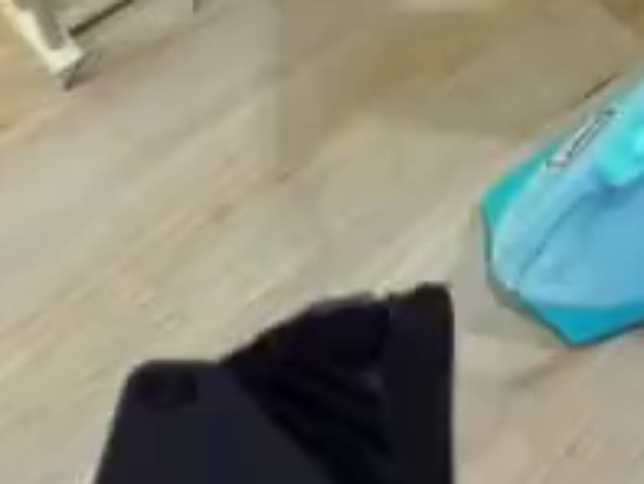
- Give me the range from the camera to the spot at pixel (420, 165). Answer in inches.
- Roughly 20.3 in from the viewpoint.
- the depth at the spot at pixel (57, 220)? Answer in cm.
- The camera is 51.0 cm from the spot at pixel (57, 220).
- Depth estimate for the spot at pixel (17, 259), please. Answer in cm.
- Somewhere near 50.4 cm.
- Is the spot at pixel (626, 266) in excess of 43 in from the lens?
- No.
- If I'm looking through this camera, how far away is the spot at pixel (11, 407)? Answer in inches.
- 18.9 in.
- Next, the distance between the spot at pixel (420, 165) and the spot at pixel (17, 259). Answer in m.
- Straight line: 0.171 m.
